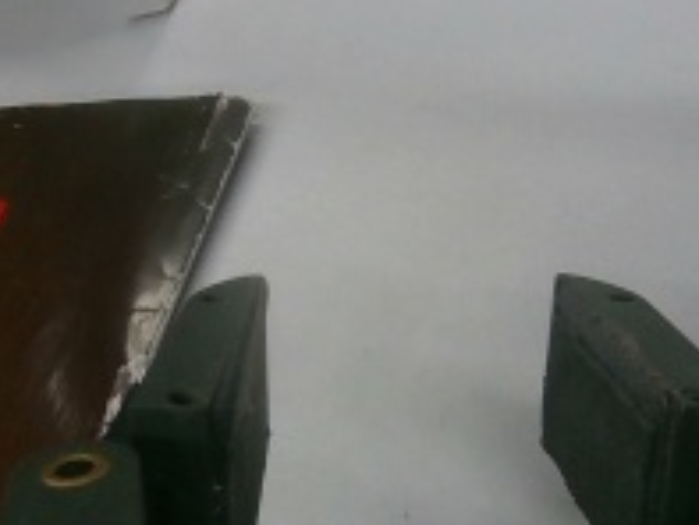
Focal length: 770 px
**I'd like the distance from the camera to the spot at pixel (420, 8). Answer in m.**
Maybe 0.190 m.

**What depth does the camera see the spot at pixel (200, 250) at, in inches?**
The camera is 6.8 in from the spot at pixel (200, 250).

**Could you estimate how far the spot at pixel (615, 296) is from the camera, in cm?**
9.2 cm or so.

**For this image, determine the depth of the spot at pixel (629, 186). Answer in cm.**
Close to 14.3 cm.

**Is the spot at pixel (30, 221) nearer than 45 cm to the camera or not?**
Yes.

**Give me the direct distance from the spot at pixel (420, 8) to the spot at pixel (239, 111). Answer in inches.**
2.0 in

